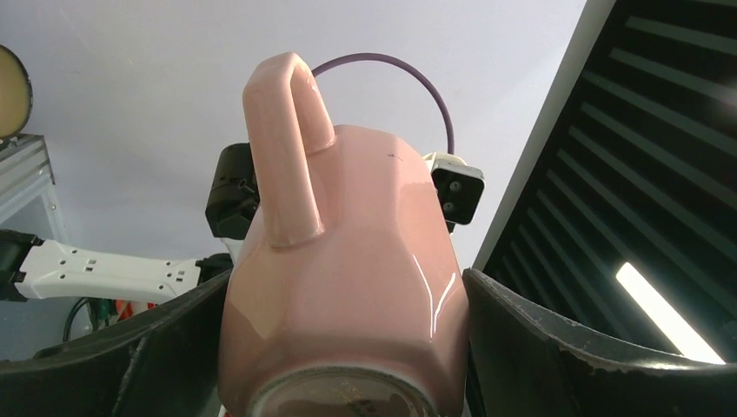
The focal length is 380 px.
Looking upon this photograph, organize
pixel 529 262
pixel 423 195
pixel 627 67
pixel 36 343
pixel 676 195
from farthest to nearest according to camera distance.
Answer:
pixel 529 262, pixel 627 67, pixel 676 195, pixel 36 343, pixel 423 195

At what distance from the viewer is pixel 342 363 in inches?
3.34

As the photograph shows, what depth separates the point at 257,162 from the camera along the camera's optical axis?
10.8 cm

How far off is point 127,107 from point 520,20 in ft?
2.32

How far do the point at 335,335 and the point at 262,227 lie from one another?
0.147 feet

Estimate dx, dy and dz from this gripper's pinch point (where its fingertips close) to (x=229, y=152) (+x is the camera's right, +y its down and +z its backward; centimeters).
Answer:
(-12.5, -7.7, -19.6)

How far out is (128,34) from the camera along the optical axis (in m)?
0.60

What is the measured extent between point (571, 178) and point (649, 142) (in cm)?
55.8

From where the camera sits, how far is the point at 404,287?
0.10 meters

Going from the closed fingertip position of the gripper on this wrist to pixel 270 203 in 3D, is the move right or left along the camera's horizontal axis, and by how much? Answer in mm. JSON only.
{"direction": "left", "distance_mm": 22}

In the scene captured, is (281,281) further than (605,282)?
No

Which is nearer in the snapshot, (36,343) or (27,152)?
(27,152)

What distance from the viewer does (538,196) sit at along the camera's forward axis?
9.047 ft

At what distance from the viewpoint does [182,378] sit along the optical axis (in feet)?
0.30

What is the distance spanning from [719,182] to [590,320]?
103.9cm

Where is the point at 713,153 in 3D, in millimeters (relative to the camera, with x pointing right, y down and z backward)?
(1531, -256, -1671)

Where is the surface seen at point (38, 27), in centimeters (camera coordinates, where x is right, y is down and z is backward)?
(-52.7, -28.8, -58.6)

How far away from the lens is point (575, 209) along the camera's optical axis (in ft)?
7.90

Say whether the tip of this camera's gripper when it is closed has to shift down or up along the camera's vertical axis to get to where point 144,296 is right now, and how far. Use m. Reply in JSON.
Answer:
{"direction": "down", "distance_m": 0.088}

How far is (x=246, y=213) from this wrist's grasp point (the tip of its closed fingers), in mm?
192

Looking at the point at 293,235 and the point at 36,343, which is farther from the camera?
the point at 36,343

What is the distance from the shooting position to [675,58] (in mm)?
1819

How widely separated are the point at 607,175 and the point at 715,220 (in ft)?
2.03

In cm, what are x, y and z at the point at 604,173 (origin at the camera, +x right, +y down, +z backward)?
(138.8, -22.1, -223.4)

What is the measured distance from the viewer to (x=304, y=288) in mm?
94

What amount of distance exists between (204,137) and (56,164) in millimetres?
286

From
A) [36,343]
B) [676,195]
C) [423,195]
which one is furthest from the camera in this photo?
[676,195]
